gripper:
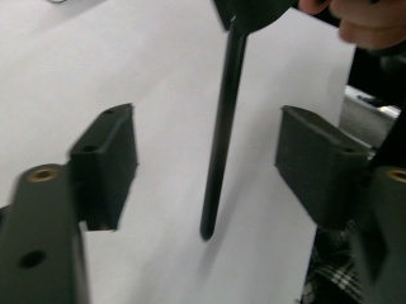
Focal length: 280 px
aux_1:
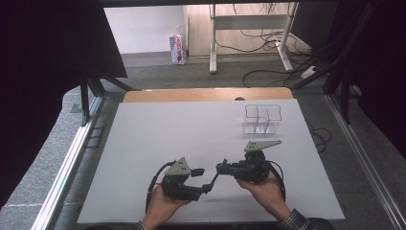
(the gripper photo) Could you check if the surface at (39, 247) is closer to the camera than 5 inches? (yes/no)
yes

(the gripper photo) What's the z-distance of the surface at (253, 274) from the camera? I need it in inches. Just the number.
7.0

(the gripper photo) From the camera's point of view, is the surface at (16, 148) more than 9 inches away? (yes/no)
no

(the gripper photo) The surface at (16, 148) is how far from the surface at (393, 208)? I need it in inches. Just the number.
8.2

